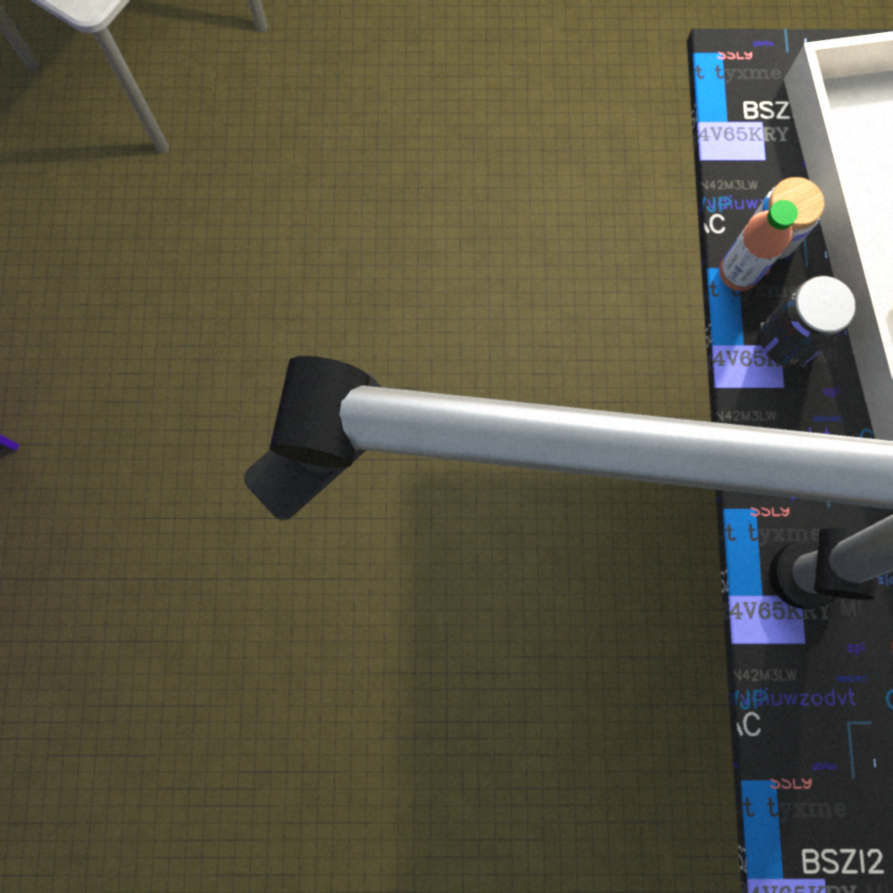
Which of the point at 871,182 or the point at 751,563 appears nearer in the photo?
the point at 751,563

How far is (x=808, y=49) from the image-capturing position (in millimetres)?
1202

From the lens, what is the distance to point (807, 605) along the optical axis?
3.573ft

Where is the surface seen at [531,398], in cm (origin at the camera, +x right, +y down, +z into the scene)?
(18.3, -10.3, 207.7)

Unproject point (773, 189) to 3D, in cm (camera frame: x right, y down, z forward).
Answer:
(38.6, -30.3, 114.0)

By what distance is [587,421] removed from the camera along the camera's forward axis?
2.104 ft

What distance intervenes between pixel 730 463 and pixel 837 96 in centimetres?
86.0

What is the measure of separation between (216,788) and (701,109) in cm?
149.9

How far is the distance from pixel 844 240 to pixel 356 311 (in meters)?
1.166

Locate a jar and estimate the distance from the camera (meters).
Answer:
[807, 321], 1.070 meters

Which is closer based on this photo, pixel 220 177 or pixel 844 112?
pixel 844 112

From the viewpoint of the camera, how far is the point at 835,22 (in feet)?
7.512

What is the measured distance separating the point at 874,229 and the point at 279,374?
1.253 m

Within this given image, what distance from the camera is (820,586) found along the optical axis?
0.990 meters

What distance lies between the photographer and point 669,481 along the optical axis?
644 mm

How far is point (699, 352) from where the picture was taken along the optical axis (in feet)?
6.898

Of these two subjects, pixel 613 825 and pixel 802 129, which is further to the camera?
pixel 613 825

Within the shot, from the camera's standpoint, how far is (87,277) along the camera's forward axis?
2134mm
